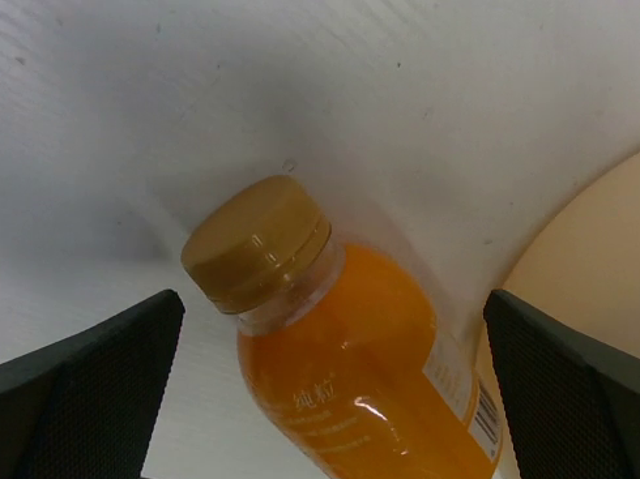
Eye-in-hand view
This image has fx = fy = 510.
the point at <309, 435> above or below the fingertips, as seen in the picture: below
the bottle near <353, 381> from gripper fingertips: 0.019m
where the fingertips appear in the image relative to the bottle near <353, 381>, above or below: above
